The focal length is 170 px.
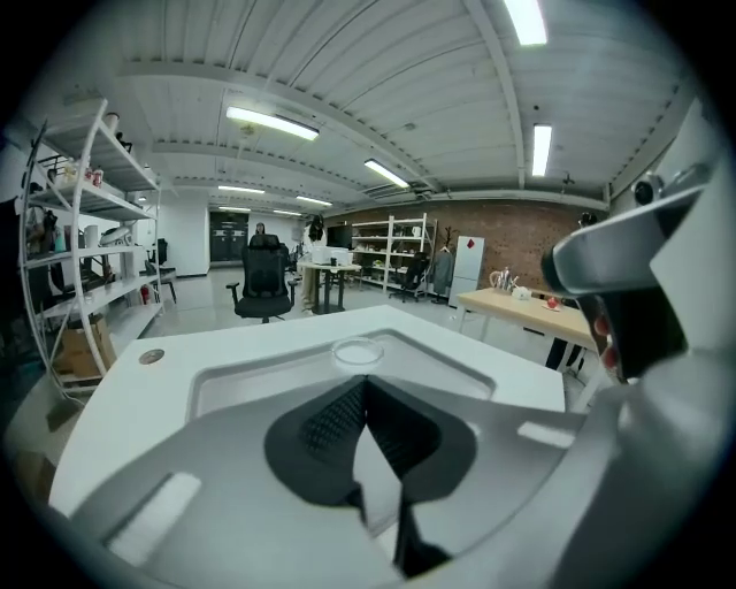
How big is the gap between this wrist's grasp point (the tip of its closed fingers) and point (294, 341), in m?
0.196

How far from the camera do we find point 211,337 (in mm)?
228

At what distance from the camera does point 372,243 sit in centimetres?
396.4

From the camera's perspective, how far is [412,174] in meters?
2.472

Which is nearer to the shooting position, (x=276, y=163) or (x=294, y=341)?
(x=294, y=341)

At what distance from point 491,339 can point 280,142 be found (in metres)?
3.526

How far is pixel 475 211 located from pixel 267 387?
3.359 meters

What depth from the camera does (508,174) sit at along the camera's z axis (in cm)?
175.3

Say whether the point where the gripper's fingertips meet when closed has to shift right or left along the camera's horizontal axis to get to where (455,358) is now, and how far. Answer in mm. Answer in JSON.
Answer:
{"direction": "right", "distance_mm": 133}

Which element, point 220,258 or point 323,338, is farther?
point 220,258

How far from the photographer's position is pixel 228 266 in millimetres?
3829

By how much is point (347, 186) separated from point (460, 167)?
2.075m

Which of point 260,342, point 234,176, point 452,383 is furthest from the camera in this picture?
point 234,176

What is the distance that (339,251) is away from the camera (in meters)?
1.791

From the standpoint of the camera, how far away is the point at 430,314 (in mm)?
2226

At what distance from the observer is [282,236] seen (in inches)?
161.65

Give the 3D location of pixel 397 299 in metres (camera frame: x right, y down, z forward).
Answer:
(0.503, 0.107, 2.872)

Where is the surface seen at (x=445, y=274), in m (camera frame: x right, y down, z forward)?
(1.268, -0.308, 2.658)

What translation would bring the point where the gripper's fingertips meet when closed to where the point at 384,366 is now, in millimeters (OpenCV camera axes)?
(13, 37, 94)

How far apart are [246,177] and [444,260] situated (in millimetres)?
4054

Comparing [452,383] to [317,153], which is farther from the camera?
[317,153]

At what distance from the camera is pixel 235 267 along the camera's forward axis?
13.056ft

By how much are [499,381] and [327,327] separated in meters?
0.297

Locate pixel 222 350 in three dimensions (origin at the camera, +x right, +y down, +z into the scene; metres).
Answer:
(-0.213, 0.084, 0.205)

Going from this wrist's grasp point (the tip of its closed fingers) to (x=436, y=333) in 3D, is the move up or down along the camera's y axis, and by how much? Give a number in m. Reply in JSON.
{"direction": "down", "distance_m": 0.030}

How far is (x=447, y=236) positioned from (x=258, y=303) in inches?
111.04

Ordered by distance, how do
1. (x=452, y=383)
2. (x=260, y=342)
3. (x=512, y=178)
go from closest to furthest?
(x=452, y=383), (x=260, y=342), (x=512, y=178)
